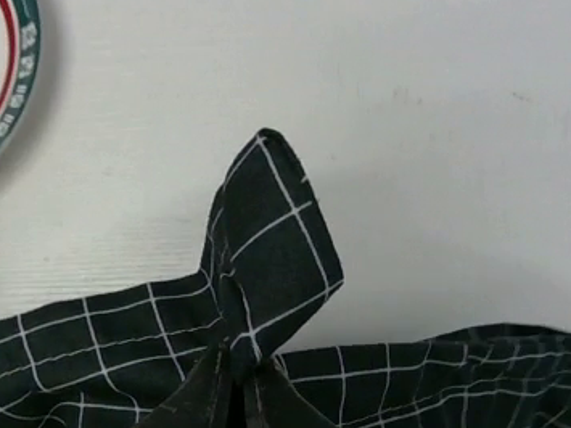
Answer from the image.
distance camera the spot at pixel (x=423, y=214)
34.8 centimetres

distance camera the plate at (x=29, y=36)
35.4 centimetres

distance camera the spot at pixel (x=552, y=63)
36.9 centimetres

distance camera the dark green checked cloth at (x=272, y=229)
13.2 centimetres

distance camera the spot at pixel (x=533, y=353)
32.2 centimetres

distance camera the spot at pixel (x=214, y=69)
36.8 centimetres

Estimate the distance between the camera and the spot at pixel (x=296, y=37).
37.2 centimetres

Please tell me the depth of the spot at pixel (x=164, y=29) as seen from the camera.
37.3 centimetres

